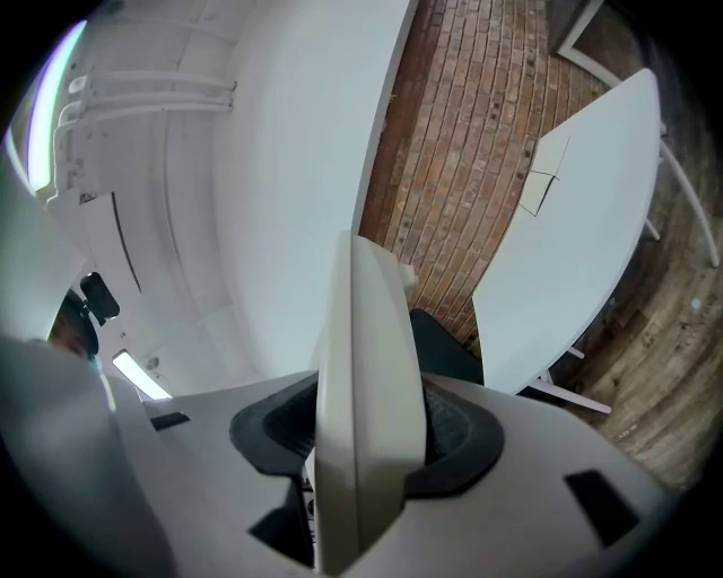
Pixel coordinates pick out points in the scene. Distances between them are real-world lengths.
pixel column 421, row 276 / pixel column 445, row 264 distance ... 13.9 cm
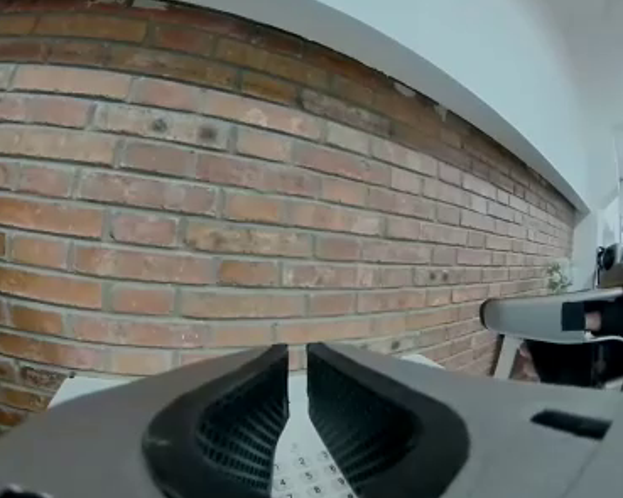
pixel column 515, row 115 / pixel column 475, row 108 distance ... 19.2 cm
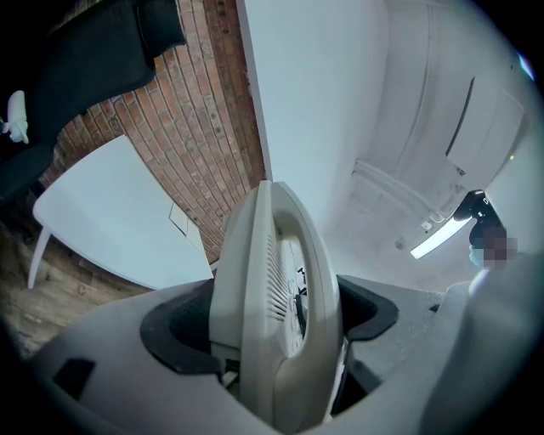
pixel column 238, row 177 / pixel column 180, row 227 distance ... 51.5 cm
